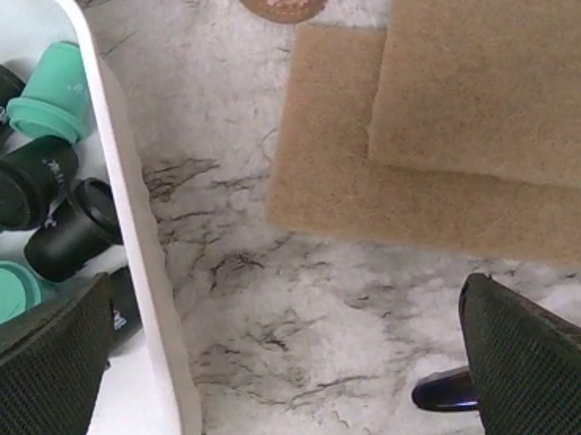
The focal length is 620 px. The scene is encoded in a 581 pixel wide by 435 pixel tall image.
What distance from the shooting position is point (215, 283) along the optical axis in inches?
11.18

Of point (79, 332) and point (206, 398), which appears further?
point (206, 398)

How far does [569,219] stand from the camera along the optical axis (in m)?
0.256

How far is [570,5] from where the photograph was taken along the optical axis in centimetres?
27.1

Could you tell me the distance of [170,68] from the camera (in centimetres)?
31.1

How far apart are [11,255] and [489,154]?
0.223 metres

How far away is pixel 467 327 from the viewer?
14.5 cm

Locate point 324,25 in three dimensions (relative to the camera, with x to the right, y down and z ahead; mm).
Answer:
(16, -91, 294)

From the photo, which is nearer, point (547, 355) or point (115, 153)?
point (547, 355)

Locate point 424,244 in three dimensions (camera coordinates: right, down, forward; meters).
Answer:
(0.058, 0.011, 0.264)

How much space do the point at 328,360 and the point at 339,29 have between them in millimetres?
153

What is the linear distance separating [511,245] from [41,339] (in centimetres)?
20.4

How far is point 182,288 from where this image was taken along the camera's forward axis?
286mm

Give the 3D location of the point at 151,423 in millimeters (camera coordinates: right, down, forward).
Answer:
(-62, 91, 273)

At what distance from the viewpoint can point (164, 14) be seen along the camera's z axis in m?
0.319

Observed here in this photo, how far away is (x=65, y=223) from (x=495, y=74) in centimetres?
19.6

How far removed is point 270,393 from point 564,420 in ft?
0.623

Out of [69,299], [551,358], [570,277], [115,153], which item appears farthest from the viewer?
[570,277]

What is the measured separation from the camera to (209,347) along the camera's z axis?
0.278 metres

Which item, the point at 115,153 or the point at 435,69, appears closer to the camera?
the point at 115,153

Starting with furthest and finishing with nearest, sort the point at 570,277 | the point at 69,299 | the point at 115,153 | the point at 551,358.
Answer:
the point at 570,277
the point at 115,153
the point at 69,299
the point at 551,358

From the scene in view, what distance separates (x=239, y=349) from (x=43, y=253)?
0.095 meters

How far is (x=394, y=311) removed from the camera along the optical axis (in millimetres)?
270
